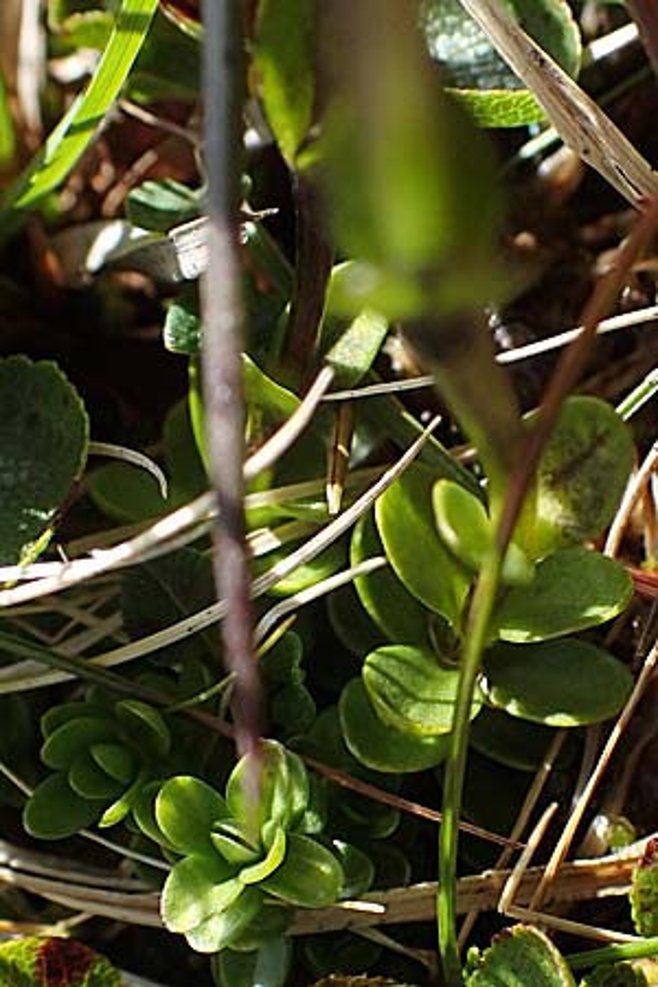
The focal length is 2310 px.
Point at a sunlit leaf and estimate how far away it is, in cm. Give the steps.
Location: (556, 683)
Opposite edges: (485, 676), (630, 689)
Size in the image = sqrt((630 - 485)^2 + (689 - 676)^2) = 146 px
Real size: about 1.1 cm
Distance = focal length * real size / size in the image = 2310 * 1.1 / 146 = 17.4 cm
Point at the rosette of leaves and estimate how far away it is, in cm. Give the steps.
Location: (520, 613)
Opposite edges: (362, 762), (626, 428)
Size in the image = sqrt((626 - 362)^2 + (762 - 428)^2) = 426 px
Real size: about 3.1 cm
Distance = focal length * real size / size in the image = 2310 * 3.1 / 426 = 16.8 cm
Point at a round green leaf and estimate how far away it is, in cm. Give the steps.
Location: (577, 477)
Opposite edges: (538, 558), (608, 404)
Size in the image = sqrt((608 - 538)^2 + (558 - 404)^2) = 169 px
Real size: about 1.2 cm
Distance = focal length * real size / size in the image = 2310 * 1.2 / 169 = 16.4 cm
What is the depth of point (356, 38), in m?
0.100
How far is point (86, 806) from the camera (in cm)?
17.5
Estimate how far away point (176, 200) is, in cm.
18.9
